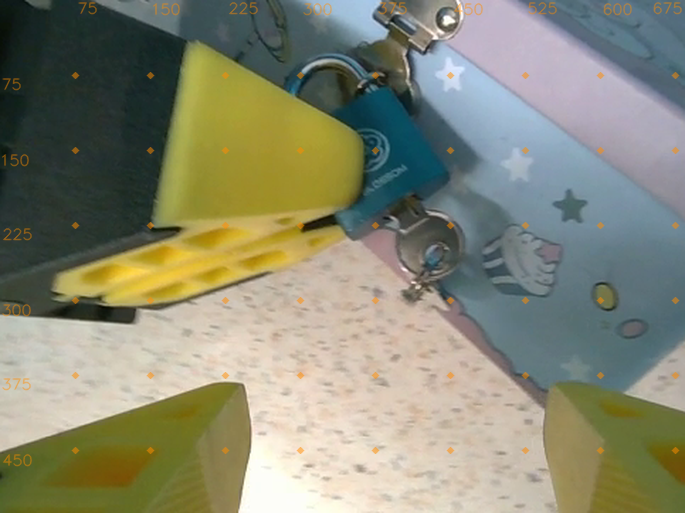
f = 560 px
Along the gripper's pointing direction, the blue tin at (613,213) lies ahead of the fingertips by 3 centimetres.
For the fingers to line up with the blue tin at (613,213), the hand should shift 4 centimetres right.
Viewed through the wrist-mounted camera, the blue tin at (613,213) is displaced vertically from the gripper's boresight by 2 centimetres up.
